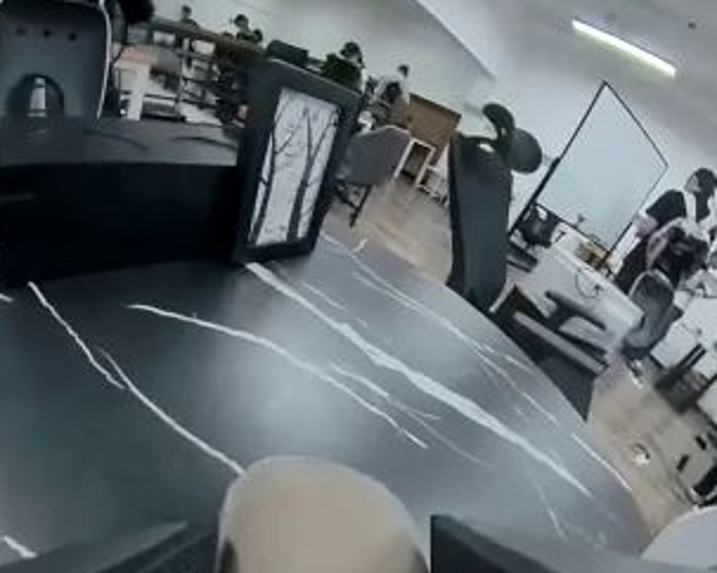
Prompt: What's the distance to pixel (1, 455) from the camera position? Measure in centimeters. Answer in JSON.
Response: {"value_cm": 9.2}

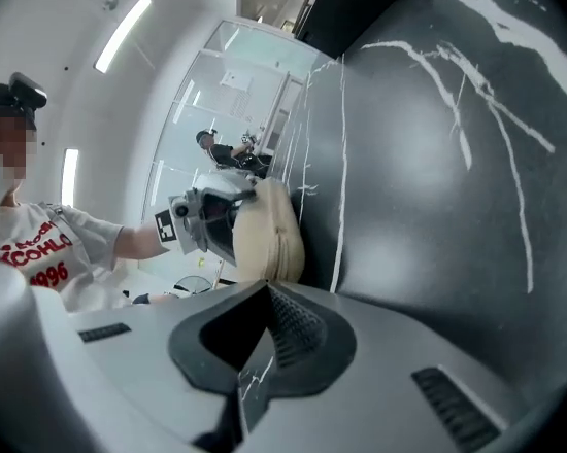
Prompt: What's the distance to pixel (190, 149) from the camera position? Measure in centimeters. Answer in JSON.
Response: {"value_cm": 208.4}

